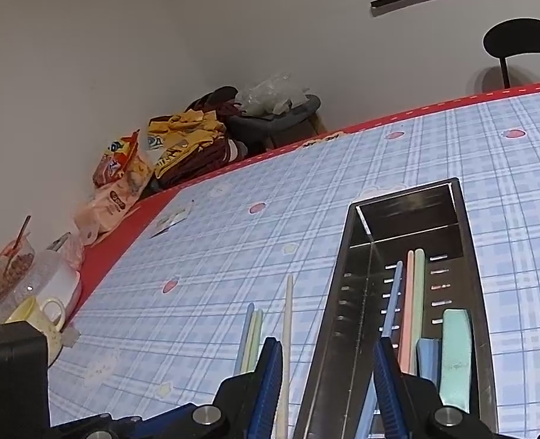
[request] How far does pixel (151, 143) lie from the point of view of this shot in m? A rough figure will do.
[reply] 1.15 meters
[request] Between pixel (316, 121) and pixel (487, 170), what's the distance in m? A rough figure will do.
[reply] 1.04 meters
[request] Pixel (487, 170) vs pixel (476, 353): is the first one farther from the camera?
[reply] yes
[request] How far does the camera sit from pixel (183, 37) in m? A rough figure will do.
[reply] 1.39 meters
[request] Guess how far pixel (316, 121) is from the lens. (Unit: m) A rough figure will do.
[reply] 1.31 meters
